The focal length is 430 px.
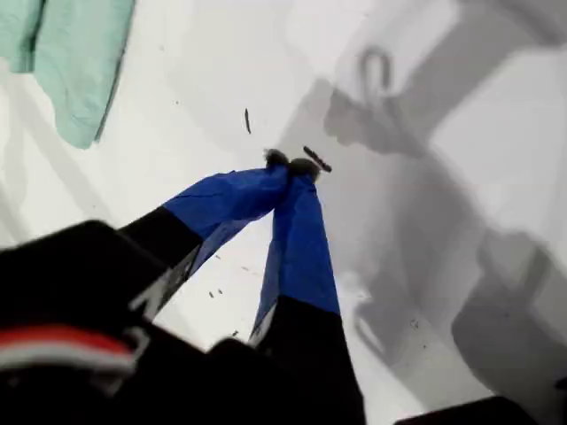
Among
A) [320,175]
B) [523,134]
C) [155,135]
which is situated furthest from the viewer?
[155,135]

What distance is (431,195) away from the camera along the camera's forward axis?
0.168 meters

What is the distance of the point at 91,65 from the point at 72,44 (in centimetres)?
2.2

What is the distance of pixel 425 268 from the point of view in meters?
0.181

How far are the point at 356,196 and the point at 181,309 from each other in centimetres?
17.9

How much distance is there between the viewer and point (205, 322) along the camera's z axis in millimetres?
297

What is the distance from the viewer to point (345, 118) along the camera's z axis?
7.04 inches

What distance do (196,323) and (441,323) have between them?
178 mm

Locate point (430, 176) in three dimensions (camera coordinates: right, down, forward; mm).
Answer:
(57, -14, 166)

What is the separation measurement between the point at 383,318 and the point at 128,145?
19.8 centimetres

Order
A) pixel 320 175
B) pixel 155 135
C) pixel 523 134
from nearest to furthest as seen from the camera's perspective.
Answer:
pixel 523 134 → pixel 320 175 → pixel 155 135

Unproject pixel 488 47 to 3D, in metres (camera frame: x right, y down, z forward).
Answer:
(0.066, -0.053, 0.139)

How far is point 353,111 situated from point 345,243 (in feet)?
0.200

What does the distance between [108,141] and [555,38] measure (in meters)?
0.269

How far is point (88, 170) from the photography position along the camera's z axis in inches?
13.58

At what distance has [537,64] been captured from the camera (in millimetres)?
133

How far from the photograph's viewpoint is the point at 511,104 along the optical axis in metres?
0.141

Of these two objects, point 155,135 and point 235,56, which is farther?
point 155,135

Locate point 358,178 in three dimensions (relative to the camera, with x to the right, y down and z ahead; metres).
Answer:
(0.033, -0.015, 0.185)

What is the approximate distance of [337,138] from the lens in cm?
18.5

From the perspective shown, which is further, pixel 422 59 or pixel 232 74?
pixel 232 74

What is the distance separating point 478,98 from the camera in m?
0.146

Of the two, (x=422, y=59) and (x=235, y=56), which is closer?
(x=422, y=59)
